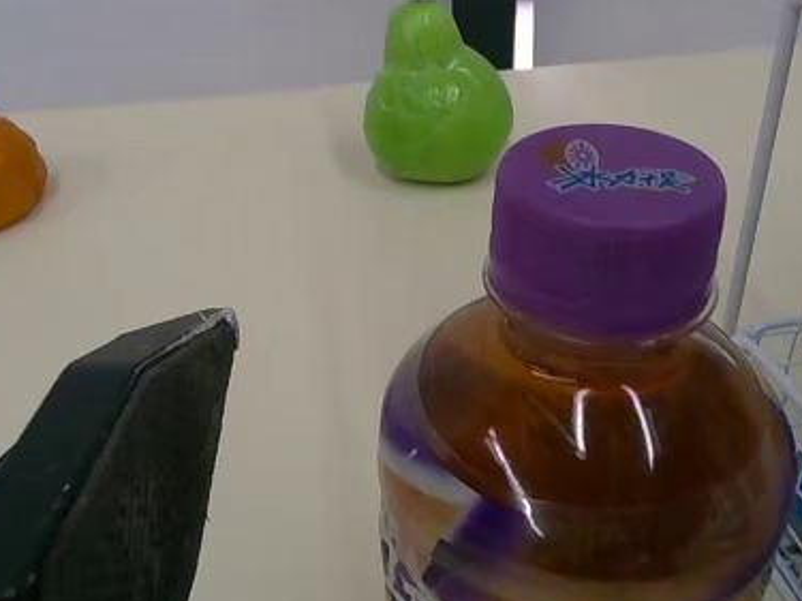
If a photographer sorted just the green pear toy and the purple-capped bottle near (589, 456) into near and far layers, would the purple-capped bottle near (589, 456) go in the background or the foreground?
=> The foreground
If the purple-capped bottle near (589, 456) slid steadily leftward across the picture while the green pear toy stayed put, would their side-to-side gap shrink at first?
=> Yes
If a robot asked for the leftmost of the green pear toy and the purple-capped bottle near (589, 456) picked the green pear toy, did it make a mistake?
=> No
